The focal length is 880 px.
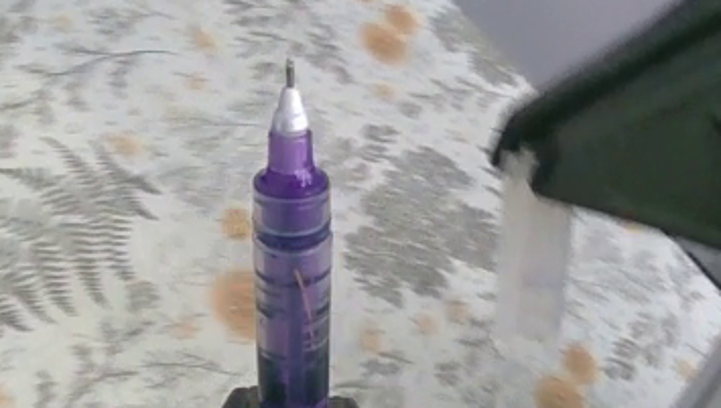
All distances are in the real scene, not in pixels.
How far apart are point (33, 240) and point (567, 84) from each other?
351mm

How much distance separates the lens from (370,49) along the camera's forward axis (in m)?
0.685

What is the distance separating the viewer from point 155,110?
1.789 ft

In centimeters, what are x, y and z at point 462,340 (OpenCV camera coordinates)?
(6.5, 8.8, 56.1)

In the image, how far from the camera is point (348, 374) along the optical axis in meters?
0.503

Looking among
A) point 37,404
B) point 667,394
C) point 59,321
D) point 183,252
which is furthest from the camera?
point 667,394

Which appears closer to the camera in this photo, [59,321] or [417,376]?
[59,321]

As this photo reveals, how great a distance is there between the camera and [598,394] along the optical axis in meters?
0.593

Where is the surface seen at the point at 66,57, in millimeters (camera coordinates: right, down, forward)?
(-180, -88, 534)

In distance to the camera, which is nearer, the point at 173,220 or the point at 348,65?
the point at 173,220

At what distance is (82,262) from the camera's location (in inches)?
18.10

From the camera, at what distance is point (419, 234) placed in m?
0.596

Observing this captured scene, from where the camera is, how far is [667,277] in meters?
0.707

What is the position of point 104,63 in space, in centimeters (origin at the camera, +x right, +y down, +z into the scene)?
(-16.0, -8.6, 54.7)

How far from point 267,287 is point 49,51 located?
471 millimetres

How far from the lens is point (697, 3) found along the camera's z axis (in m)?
0.186

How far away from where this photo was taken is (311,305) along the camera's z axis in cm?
10.8

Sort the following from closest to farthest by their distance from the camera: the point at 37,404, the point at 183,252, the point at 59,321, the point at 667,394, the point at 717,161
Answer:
the point at 717,161, the point at 37,404, the point at 59,321, the point at 183,252, the point at 667,394

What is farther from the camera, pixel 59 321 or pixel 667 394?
pixel 667 394

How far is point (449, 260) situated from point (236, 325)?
175mm

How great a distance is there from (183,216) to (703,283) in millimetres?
443

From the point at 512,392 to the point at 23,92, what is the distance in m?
0.351
